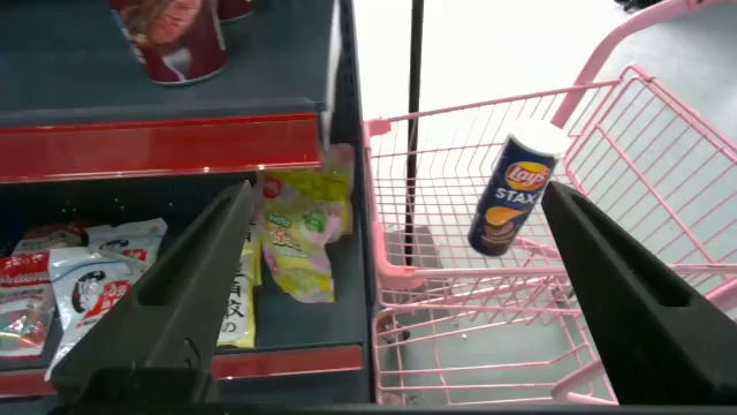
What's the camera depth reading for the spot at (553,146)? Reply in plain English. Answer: The camera is 39.0 centimetres from the spot at (553,146).
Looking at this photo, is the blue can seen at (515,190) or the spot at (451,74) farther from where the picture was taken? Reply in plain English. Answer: The spot at (451,74) is the farther one.
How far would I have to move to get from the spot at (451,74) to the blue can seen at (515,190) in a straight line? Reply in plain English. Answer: Roughly 178.4 centimetres in a straight line.
